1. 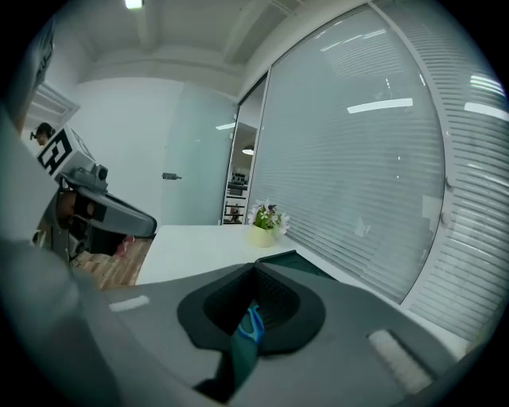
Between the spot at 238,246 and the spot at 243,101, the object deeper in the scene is the spot at 243,101.
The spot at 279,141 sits 31.0 in from the camera.
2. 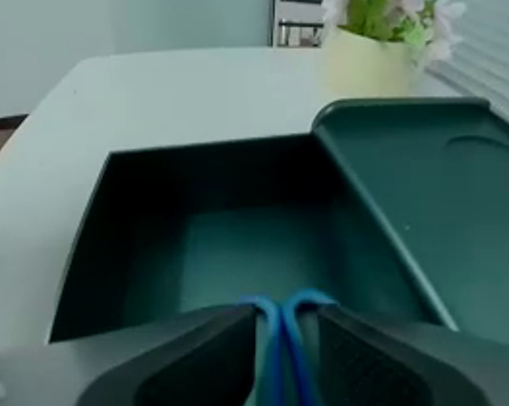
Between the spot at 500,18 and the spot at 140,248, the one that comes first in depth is the spot at 140,248.
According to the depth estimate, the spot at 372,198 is 4.9 in from the camera.
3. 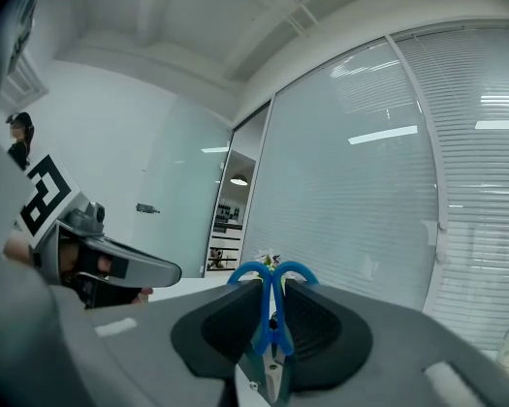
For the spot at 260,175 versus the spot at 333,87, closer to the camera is the spot at 333,87.
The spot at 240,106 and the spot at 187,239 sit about 83.3 in from each other.
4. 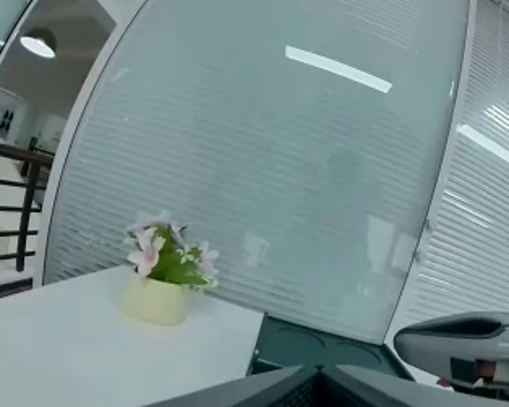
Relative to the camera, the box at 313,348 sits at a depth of 13.5 in.
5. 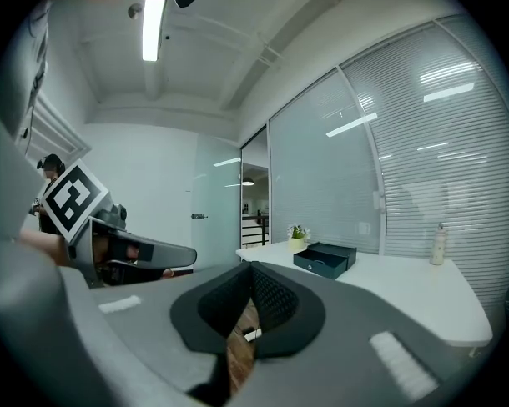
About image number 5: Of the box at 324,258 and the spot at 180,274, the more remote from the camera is the spot at 180,274.
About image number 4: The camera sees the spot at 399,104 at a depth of 25.0 in.
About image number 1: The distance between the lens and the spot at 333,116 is 17.3 in.
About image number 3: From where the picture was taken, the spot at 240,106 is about 83.7 in away.
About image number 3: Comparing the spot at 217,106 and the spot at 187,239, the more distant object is the spot at 217,106.
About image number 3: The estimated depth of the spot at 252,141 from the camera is 89.2 in.
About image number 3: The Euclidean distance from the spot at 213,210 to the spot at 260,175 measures 44.0 in.
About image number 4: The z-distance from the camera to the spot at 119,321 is 15.9 in.
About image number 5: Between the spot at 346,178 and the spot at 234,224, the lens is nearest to the spot at 346,178.
